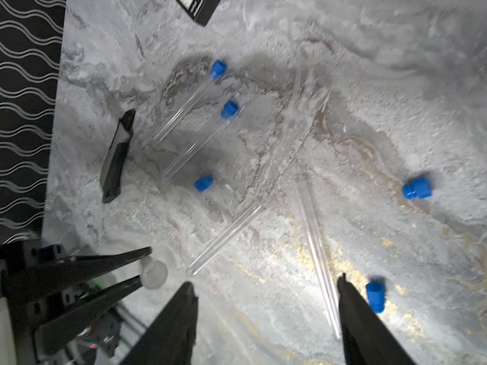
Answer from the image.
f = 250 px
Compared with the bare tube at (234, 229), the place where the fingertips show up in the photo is lower.
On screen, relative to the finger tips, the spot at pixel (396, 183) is higher.
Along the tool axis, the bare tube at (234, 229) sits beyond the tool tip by 18 centimeters.
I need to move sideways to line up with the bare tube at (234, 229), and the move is 5 centimeters to the left.
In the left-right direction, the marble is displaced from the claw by 12 centimeters to the right.
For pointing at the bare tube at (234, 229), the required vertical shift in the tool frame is down.
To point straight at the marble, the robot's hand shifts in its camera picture up.
